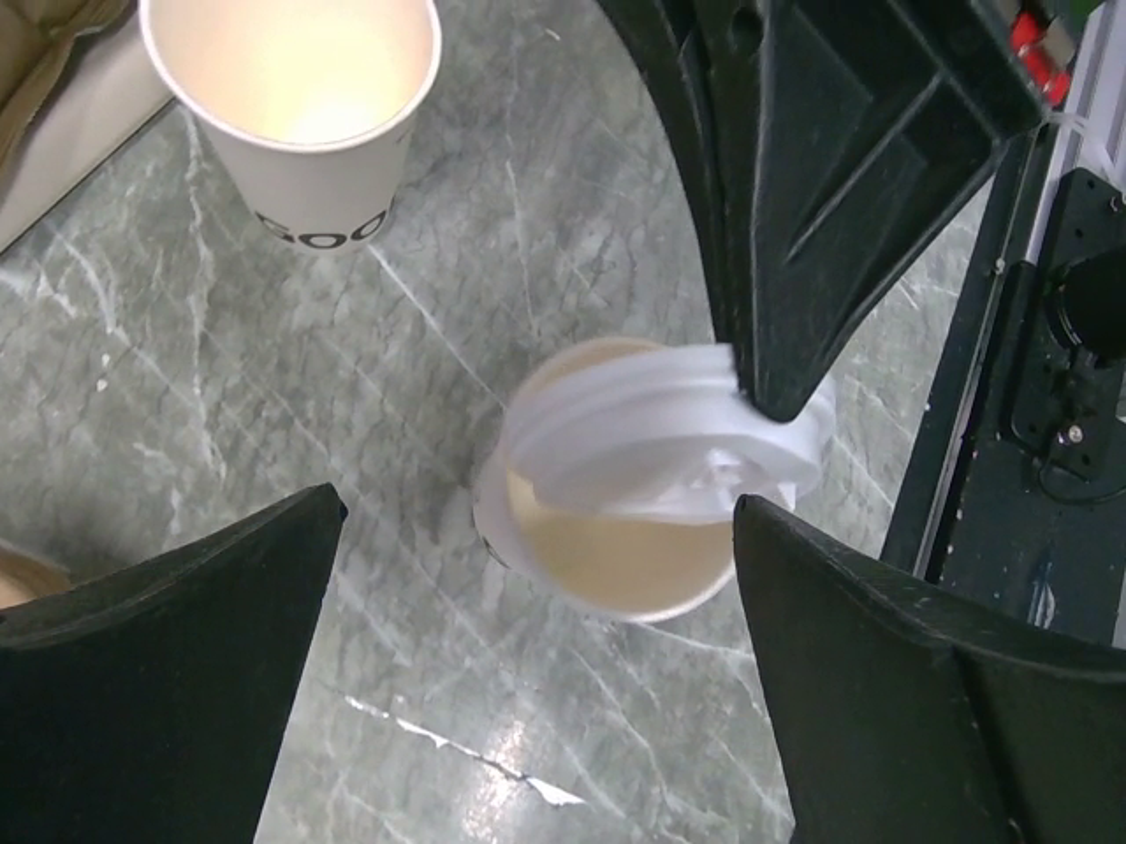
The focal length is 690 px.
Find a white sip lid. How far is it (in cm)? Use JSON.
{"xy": [646, 435], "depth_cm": 15.7}
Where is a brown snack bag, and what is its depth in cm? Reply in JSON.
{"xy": [41, 30], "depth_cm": 24.6}
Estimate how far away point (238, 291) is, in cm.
30.0
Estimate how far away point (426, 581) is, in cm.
29.8
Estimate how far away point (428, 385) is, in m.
0.314
